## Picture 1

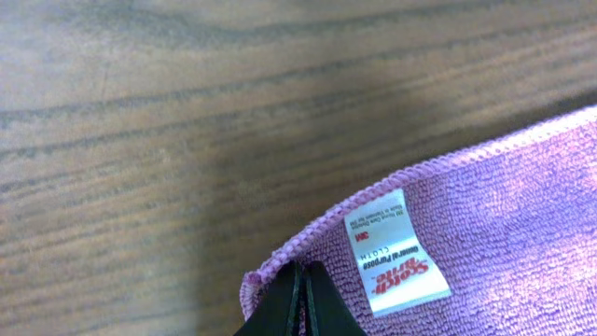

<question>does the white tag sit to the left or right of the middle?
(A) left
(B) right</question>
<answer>(B)</answer>
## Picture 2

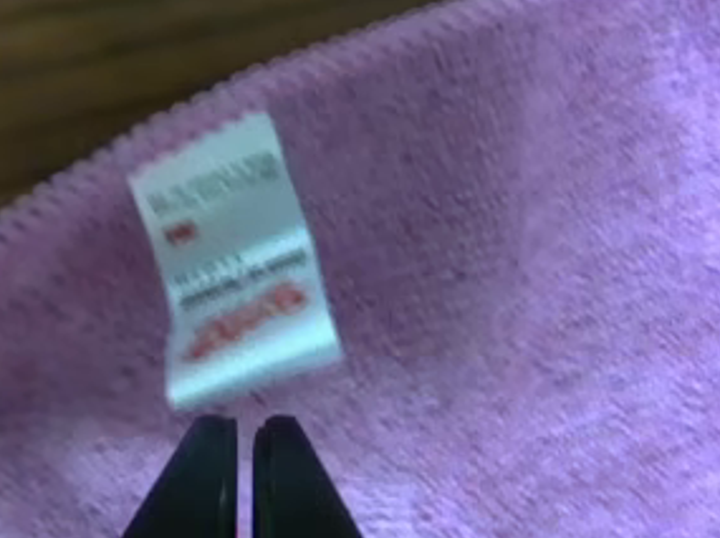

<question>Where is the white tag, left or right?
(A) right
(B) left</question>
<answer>(B)</answer>
